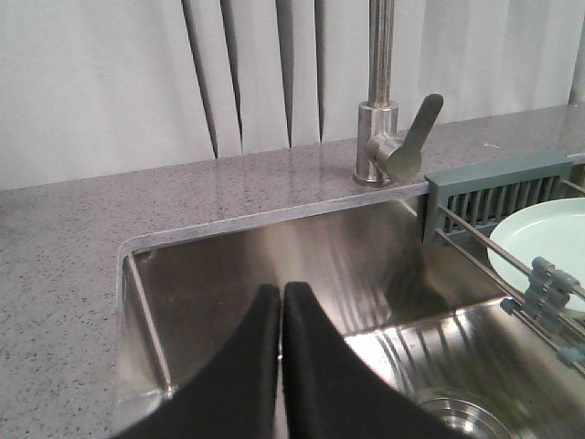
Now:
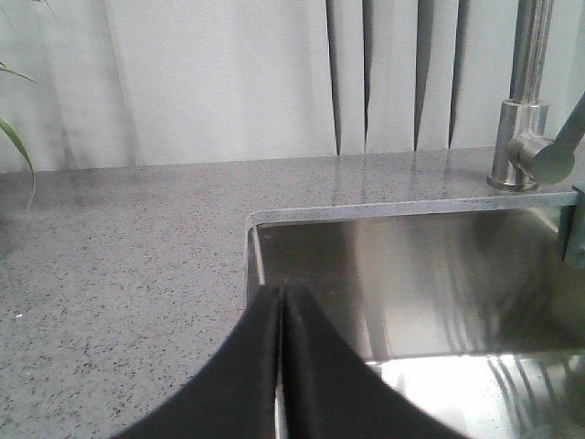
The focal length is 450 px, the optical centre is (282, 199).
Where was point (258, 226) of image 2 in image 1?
[133, 252]
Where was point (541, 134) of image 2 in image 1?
[394, 135]
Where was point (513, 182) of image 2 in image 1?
[374, 179]
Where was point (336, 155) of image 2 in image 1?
[214, 157]
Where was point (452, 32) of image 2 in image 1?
[311, 30]
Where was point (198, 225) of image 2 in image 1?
[65, 264]
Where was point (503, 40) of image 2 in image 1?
[358, 36]
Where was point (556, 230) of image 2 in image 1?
[415, 215]
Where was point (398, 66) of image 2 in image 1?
[264, 65]
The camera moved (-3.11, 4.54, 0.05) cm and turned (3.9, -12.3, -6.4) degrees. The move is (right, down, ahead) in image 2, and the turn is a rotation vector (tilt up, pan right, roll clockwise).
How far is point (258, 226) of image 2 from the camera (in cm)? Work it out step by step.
In image 1: (133, 252)
Lens distortion: small
Corrected for the turn = (133, 252) rotated by (-3.9, 12.3, 6.4) degrees = (227, 269)
Shift in y = 269 − 226 = 43 px
Pixels from centre = 269 − 199 = 70 px
Depth = (focal length × move down − pixels from centre × move ahead) / shift = (450 × 4.54 − 70 × 0.05) / 43 = (2043 − 3.5) / 43 = 2039.5 / 43 = 47.4 cm
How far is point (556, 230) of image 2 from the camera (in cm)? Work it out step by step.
In image 1: (415, 215)
Lens distortion: small
Corrected for the turn = (415, 215) rotated by (-3.9, 12.3, 6.4) degrees = (525, 271)
Shift in y = 271 − 230 = 41 px
Pixels from centre = 271 − 199 = 72 px
Depth = (focal length × move down − pixels from centre × move ahead) / shift = (450 × 4.54 − 72 × 0.05) / 41 = (2043 − 3.6) / 41 = 2039.4 / 41 = 49.7 cm
